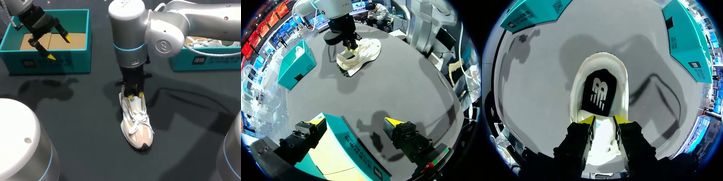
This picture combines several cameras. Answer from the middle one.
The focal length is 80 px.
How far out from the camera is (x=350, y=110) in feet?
1.054

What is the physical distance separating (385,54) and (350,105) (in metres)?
0.339

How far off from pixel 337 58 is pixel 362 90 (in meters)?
0.177

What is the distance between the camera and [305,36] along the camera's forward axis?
10.782 feet

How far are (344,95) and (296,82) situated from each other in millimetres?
413

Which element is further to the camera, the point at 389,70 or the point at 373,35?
the point at 373,35

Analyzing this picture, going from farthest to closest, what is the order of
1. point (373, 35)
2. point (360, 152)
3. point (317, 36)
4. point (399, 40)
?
point (317, 36) → point (373, 35) → point (399, 40) → point (360, 152)

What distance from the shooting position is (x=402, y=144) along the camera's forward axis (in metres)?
0.056

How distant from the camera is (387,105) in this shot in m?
0.303

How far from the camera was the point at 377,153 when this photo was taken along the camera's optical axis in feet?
0.762

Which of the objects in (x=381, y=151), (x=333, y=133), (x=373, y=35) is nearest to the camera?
(x=333, y=133)

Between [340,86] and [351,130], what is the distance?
20.6 centimetres

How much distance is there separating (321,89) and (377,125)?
324mm

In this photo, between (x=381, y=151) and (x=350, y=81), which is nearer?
(x=381, y=151)

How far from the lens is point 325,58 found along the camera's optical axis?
0.489m

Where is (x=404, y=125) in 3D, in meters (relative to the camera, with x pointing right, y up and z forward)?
(0.050, -0.039, 0.072)

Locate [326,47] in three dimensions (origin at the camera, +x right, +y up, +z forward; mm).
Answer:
(-266, 353, 549)

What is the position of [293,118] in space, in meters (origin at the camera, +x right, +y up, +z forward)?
(-0.407, -0.177, 0.351)

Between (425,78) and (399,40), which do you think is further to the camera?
(399,40)

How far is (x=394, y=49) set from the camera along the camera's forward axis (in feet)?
1.363

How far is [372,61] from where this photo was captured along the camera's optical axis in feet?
1.315

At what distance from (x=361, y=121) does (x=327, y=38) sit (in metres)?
0.318

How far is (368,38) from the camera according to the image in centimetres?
49.7
